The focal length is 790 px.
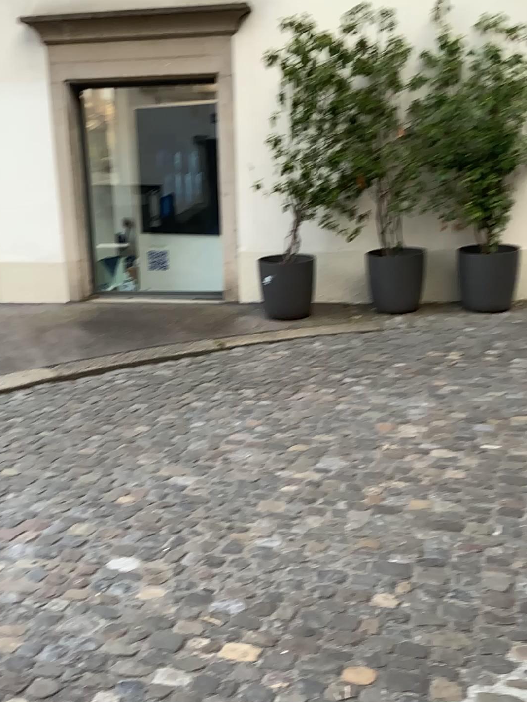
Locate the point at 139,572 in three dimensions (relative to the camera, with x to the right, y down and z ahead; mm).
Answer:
(-470, 838, 2965)

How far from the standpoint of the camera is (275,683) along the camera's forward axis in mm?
2291

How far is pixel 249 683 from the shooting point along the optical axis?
2.30 metres

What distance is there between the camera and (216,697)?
2244 millimetres

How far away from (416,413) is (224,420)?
3.65 feet

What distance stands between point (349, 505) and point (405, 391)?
1.66 metres

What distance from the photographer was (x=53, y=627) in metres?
2.64

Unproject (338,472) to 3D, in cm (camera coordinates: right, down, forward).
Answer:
(36, 59, 378)

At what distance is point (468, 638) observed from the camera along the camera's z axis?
2.45m

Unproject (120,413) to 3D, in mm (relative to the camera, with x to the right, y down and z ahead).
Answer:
(-882, 388, 4850)

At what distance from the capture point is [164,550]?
10.3 ft

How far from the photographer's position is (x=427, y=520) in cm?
323

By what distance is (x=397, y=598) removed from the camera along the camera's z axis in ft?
8.80

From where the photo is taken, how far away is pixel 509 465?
3755 millimetres
